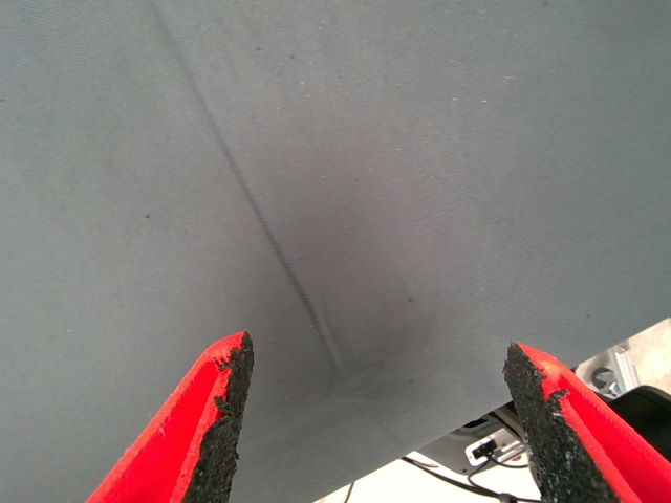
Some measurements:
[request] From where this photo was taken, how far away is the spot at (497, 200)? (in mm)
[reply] Around 206mm.
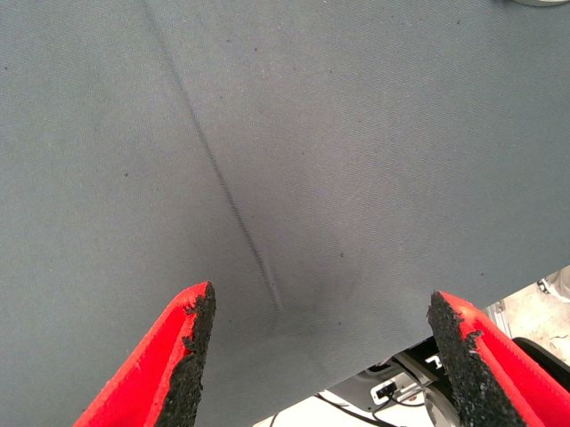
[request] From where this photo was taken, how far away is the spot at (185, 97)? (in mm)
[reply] Around 180mm.
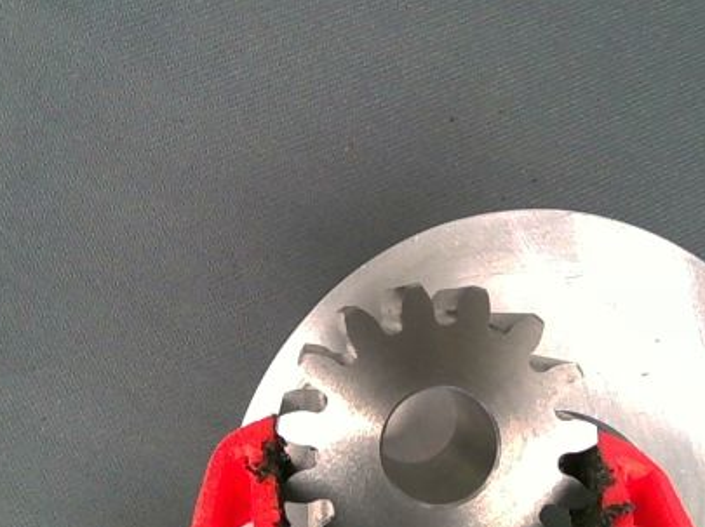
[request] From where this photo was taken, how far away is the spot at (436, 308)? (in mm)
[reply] Around 92mm.
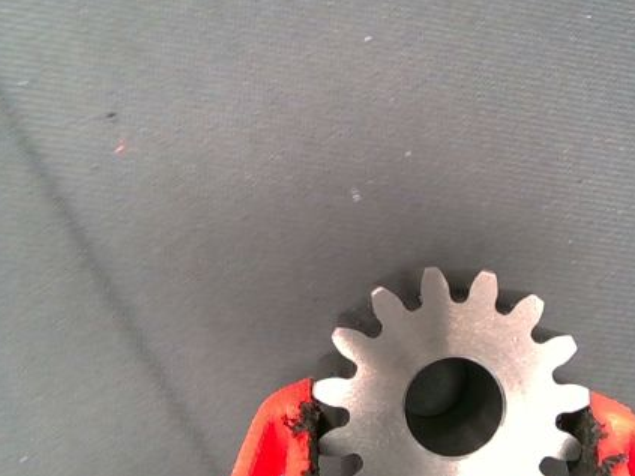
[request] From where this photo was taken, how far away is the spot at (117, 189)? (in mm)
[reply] Around 113mm.
